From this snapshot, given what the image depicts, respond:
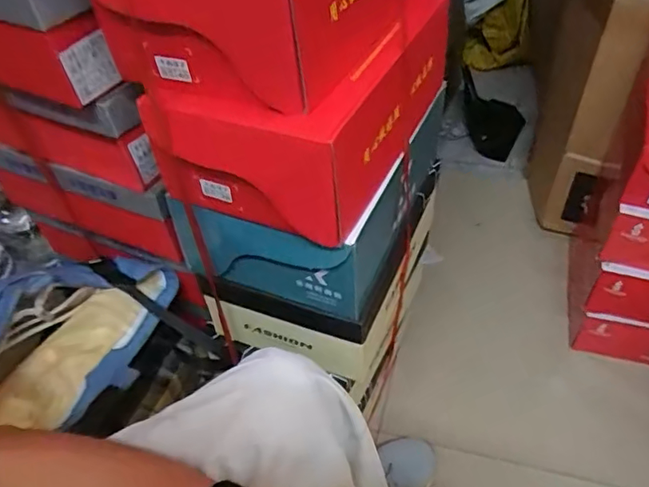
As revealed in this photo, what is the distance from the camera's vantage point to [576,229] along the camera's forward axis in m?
1.186

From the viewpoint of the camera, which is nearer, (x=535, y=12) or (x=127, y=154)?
(x=127, y=154)

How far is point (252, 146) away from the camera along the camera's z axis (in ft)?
1.367

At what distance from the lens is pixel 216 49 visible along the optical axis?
1.382ft

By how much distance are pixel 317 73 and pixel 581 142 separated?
860 millimetres

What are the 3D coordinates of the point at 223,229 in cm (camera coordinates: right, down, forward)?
(-10.1, -1.4, 54.0)

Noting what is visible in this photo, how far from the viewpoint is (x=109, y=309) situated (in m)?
0.625

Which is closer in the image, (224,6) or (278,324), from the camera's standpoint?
(224,6)

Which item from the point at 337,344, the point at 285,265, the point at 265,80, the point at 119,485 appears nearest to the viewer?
the point at 119,485

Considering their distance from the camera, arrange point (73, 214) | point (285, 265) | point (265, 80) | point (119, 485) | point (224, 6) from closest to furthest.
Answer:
1. point (119, 485)
2. point (224, 6)
3. point (265, 80)
4. point (285, 265)
5. point (73, 214)

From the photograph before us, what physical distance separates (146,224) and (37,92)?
17.9 cm

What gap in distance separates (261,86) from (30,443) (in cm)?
31.3

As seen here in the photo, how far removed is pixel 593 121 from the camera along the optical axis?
3.547ft

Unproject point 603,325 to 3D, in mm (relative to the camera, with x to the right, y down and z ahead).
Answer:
(518, 152, 954)

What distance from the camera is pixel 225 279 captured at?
0.606 metres

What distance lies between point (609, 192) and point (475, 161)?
49.1 centimetres

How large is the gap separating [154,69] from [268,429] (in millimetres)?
311

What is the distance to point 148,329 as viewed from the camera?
0.653 metres

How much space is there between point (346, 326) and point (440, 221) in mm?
808

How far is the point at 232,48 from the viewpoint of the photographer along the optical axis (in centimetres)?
41.6

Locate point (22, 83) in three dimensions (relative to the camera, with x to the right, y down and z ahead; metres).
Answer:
(-0.289, -0.153, 0.525)

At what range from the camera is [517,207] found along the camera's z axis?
1.288 meters

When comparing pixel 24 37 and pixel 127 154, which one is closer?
pixel 24 37
